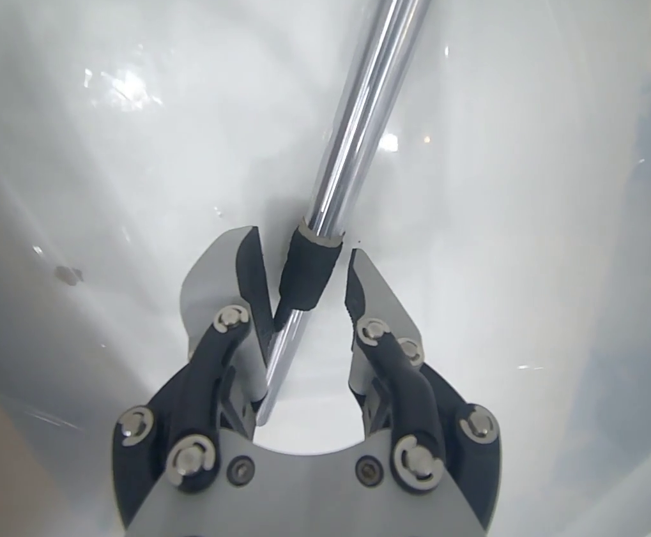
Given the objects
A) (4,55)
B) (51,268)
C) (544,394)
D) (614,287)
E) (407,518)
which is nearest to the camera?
(407,518)

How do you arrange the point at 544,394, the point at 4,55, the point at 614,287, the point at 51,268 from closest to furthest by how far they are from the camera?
the point at 4,55
the point at 51,268
the point at 614,287
the point at 544,394

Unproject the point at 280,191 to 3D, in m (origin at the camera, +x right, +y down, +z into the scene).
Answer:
(-0.018, -0.031, 0.121)

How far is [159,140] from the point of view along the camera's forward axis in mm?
103

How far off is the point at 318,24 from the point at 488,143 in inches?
3.02

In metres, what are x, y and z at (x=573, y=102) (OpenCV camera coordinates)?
(0.094, -0.063, 0.115)

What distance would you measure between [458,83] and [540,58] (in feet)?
0.098

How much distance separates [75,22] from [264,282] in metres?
0.104

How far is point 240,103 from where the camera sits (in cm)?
10.0

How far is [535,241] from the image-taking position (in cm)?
15.8

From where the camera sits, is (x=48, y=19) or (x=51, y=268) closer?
(x=48, y=19)

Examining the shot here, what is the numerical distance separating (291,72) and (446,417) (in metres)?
0.112

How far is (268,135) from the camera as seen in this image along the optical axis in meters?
0.108

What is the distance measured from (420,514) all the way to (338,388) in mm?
139

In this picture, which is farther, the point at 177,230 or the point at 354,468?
the point at 177,230

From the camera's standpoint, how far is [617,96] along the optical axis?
0.378 feet

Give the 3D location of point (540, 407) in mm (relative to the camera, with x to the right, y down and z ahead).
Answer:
(172, 112, 254)

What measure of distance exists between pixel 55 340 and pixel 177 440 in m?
0.110

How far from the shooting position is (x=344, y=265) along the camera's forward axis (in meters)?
0.150

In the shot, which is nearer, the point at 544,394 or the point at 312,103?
the point at 312,103

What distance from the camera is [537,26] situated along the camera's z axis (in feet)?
0.318

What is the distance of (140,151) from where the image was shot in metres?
0.105

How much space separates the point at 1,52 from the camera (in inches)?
3.09
